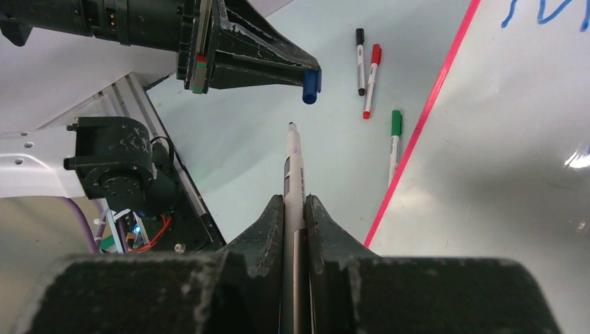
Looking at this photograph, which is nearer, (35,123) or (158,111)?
(158,111)

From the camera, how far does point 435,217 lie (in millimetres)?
266

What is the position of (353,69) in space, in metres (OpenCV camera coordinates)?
(0.089, -0.156, 0.471)

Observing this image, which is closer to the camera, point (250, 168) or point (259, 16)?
point (259, 16)

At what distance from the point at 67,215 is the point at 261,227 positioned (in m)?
0.49

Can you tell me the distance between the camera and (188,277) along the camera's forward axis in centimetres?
3.2

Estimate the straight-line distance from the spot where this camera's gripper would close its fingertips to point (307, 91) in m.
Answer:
0.11

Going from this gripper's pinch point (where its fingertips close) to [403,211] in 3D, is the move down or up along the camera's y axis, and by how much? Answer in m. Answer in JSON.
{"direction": "down", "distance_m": 0.024}

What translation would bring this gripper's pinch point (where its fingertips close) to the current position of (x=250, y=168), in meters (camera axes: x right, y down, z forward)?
(-0.065, -0.018, 0.275)

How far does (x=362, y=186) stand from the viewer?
37.6 centimetres

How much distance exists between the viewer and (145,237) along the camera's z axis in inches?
15.73

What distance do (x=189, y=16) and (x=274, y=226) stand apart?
0.535 feet

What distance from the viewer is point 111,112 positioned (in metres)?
0.54

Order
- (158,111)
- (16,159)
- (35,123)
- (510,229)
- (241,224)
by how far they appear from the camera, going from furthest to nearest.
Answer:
1. (35,123)
2. (158,111)
3. (241,224)
4. (16,159)
5. (510,229)

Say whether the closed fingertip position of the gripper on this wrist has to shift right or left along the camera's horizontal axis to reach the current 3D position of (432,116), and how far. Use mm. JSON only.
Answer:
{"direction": "right", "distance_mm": 110}

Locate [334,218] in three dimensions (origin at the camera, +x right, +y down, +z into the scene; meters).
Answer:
(0.045, 0.061, 0.364)

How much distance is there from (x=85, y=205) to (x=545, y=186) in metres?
0.55

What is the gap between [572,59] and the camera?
0.627 ft

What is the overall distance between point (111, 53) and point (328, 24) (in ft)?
1.30

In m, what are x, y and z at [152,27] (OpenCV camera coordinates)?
(-0.099, -0.096, 0.201)

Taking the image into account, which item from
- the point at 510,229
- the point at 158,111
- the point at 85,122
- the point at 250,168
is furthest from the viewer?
the point at 158,111

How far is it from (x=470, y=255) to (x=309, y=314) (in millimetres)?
231

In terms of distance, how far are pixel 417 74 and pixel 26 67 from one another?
0.63 metres

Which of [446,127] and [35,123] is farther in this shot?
[35,123]

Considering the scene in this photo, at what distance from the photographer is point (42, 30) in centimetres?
46.5

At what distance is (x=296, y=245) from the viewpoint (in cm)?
10.7

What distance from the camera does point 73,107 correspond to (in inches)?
22.50
